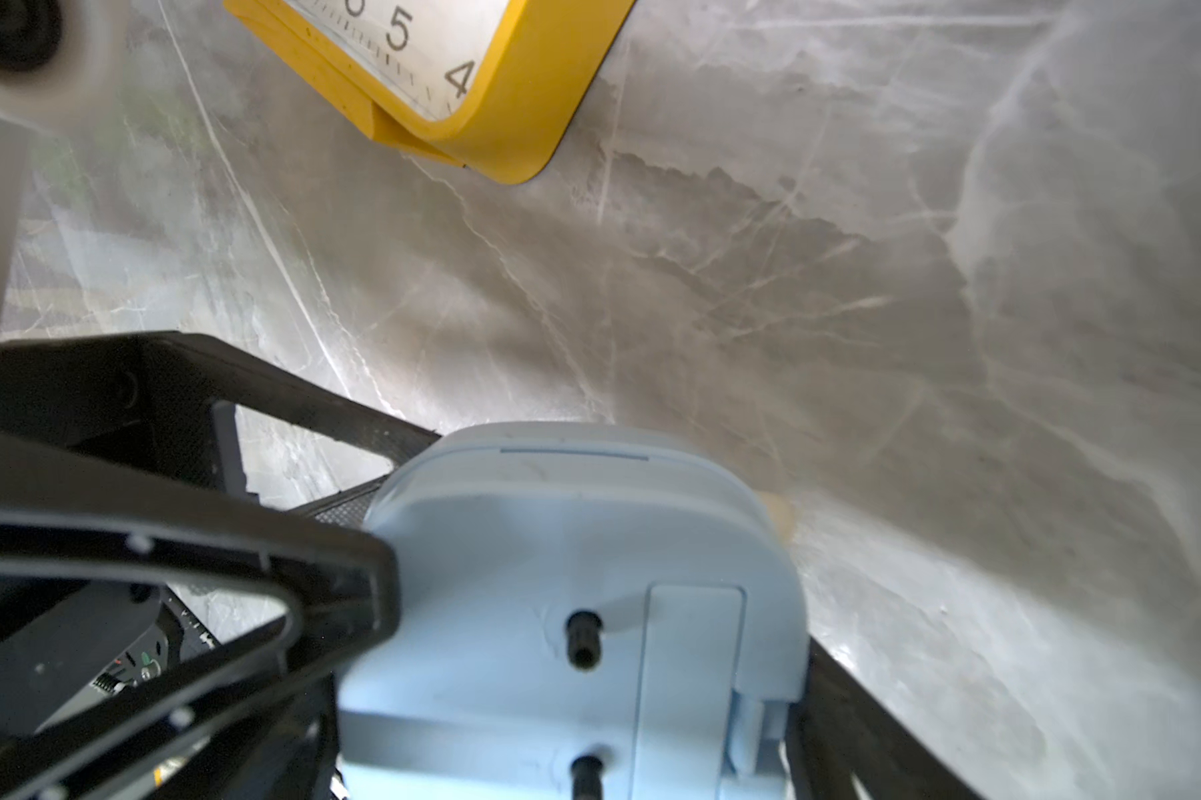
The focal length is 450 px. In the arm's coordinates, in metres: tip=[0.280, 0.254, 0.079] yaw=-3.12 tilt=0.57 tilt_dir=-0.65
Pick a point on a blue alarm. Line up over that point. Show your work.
Blue alarm: at (510, 540)
Where the gripper would land: (560, 655)
Error right in the picture ≈ -0.001 m
Error up in the picture ≈ 0.030 m
Picture right, in the arm's axes = (cos(yaw), sin(yaw)) = (cos(-3.12), sin(-3.12)) = (-1.000, -0.022)
Picture up, in the arm's axes = (-sin(yaw), cos(yaw)) = (0.022, -1.000)
Move = error right × picture right + error up × picture up = -0.001 × (-1.000, -0.022) + 0.030 × (0.022, -1.000) = (0.002, -0.030) m
Goal = tip + move = (0.280, 0.254) + (0.002, -0.030) = (0.282, 0.224) m
Length of the move = √(0.002² + (-0.030)²) = 0.030 m
Lined up to begin with (within 0.02 m)? 0.030 ≥ 0.02, so no
